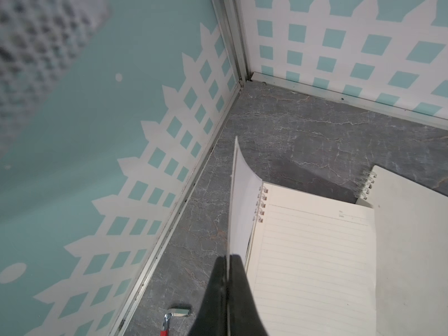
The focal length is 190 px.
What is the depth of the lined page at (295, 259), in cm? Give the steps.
Real span ≈ 18.4 cm
Edge pixels: (249, 259), (375, 259)
Span in pixels = 375 - 249 = 126 px
Distance from the camera = focal length · real span / span in pixels = 190 · 18.4 / 126 = 27.7 cm
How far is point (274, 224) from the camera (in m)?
0.32
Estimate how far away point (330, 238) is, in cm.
29.6
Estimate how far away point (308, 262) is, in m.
0.29
